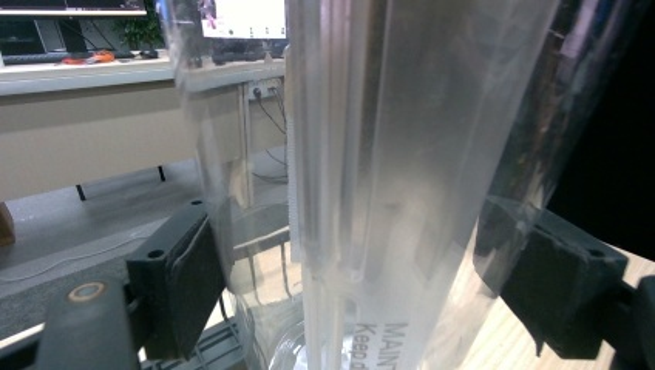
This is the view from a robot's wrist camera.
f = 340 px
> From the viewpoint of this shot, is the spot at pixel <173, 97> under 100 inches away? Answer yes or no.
Yes.
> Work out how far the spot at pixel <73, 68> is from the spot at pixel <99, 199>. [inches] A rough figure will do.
35
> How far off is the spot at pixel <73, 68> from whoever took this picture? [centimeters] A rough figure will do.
114
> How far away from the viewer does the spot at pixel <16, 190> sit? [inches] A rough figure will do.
47
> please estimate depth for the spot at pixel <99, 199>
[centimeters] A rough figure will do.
180
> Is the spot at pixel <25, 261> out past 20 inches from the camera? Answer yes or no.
Yes.
